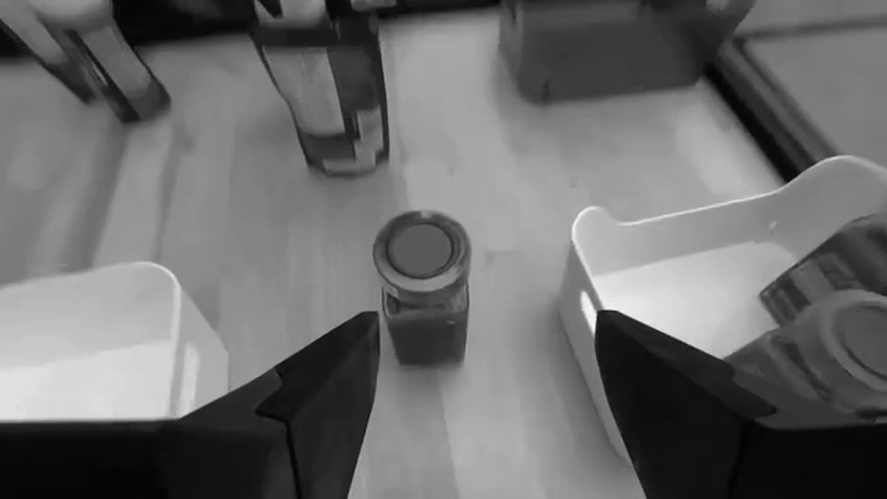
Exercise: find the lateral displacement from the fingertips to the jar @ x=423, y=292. left by 2.1 centimetres
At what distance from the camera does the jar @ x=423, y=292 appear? about 19.6 centimetres
